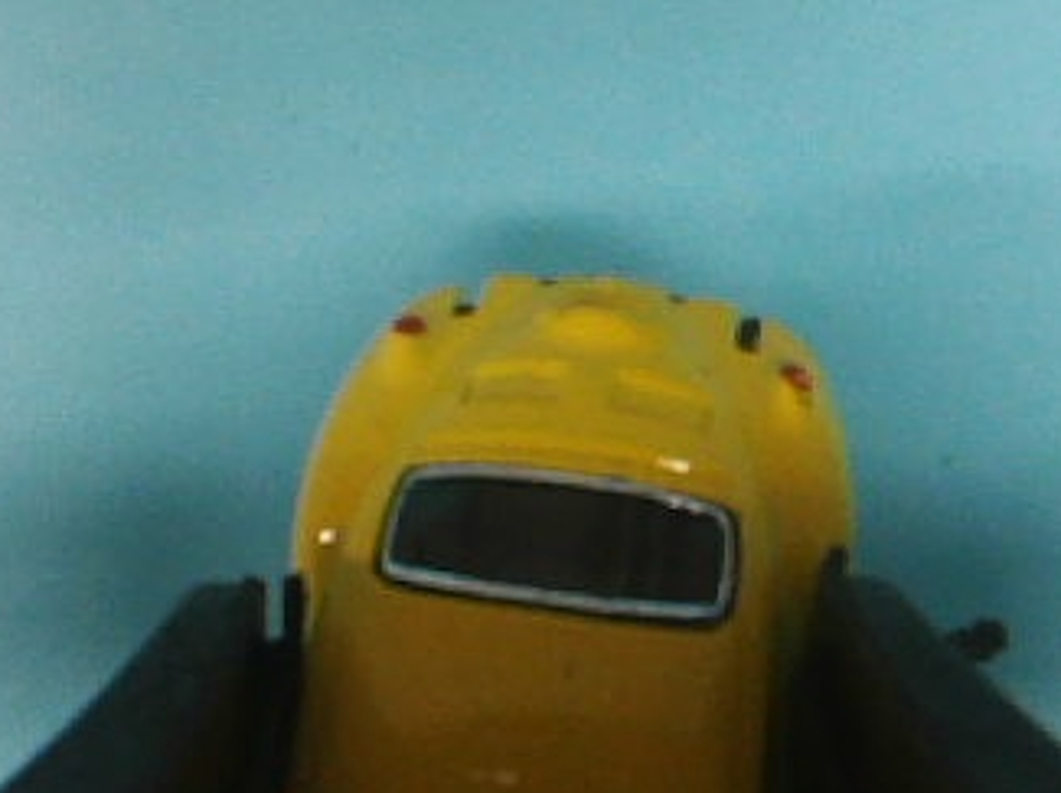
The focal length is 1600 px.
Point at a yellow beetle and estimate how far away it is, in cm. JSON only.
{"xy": [579, 491], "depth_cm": 11.1}
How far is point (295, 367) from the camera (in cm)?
18.8
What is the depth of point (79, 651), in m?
0.185
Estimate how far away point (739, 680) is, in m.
0.110
